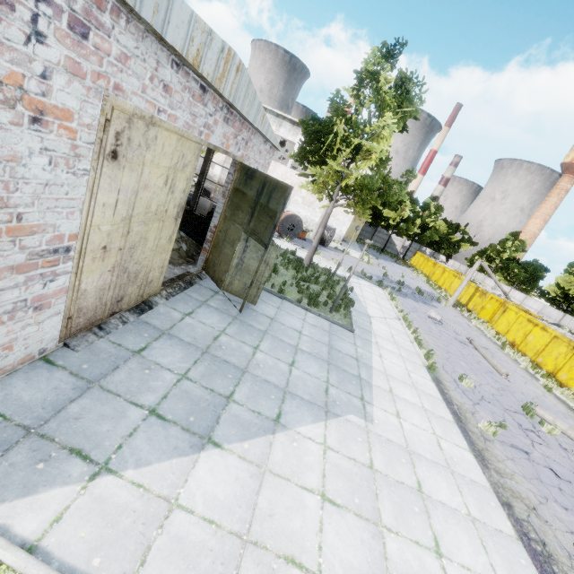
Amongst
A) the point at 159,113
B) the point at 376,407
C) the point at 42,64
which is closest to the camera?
the point at 42,64

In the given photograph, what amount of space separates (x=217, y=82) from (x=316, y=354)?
22.6ft

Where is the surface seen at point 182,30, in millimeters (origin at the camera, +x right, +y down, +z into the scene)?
(-1468, -3609, 4031)

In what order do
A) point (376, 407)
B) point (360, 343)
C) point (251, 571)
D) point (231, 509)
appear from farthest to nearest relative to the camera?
point (360, 343)
point (376, 407)
point (231, 509)
point (251, 571)

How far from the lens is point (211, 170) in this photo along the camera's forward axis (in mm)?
33562

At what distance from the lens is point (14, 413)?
3738 mm

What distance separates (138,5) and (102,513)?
226 inches

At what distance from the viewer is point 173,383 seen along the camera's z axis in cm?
527

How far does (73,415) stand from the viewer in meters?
4.02

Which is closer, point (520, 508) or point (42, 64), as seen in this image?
point (42, 64)

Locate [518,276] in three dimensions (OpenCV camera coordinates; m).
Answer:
(30.22, -1.34, 37.41)

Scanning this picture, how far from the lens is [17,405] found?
3.84 metres

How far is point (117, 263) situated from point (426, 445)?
25.5 feet

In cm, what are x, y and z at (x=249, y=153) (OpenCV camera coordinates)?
(-122, -435, 938)

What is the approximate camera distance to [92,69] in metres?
3.36

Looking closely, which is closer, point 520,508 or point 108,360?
point 108,360

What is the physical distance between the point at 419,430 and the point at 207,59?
9010mm

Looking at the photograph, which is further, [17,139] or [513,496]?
[513,496]

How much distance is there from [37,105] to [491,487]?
10093 millimetres

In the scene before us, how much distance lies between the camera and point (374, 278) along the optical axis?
23.7 m

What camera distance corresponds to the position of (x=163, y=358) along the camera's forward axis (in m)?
5.73

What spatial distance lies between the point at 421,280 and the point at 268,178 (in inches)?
1315

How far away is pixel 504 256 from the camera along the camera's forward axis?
4291cm
